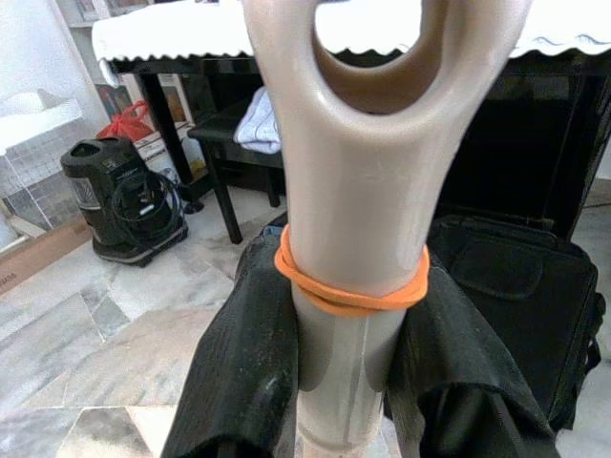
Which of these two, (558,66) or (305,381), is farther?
(558,66)

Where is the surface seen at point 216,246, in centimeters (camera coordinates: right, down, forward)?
(-34.6, 7.0, 143.0)

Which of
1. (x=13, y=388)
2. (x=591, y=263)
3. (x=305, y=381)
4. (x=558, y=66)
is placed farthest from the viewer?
(x=13, y=388)

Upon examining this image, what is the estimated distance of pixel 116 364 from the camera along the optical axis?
1069mm

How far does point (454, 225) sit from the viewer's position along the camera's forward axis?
999 mm

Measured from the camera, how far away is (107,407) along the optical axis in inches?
38.23

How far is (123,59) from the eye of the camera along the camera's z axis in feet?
3.963

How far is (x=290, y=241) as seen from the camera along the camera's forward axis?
0.201ft

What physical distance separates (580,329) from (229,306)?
0.860 m

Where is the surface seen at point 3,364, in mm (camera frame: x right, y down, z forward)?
(-895, 401, 1127)

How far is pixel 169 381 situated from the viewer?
100.8 cm

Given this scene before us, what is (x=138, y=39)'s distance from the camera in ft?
3.729

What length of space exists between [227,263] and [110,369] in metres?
0.471

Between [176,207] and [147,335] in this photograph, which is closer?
[147,335]

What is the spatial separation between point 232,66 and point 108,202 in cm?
61.5

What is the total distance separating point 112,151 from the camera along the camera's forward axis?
1262 millimetres
